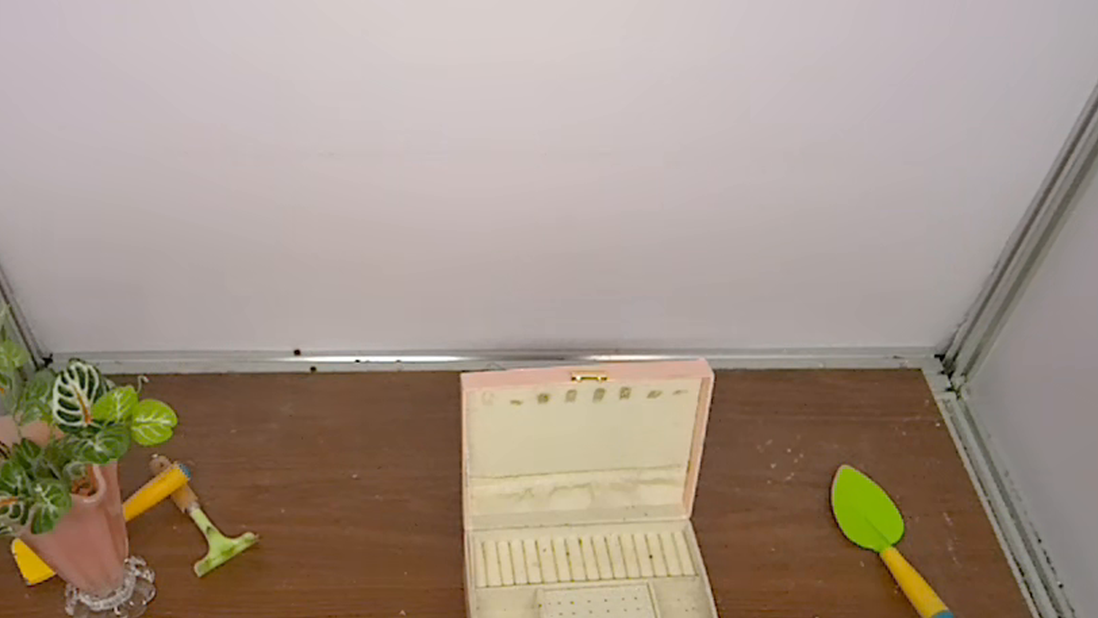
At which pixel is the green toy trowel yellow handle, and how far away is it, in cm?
(864, 511), 109.1 cm
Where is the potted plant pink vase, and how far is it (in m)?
(42, 469), 0.874 m
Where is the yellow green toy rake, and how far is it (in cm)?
(221, 548), 105.6 cm
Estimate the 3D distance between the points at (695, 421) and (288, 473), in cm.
46.8
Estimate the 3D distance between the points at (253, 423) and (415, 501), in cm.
23.5
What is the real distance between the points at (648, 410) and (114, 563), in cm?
53.2
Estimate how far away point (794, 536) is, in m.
1.073
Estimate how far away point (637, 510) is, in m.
0.992
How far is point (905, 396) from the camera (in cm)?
120.9
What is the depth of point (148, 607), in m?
1.018
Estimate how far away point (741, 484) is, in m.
1.123
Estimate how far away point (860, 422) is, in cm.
118.5
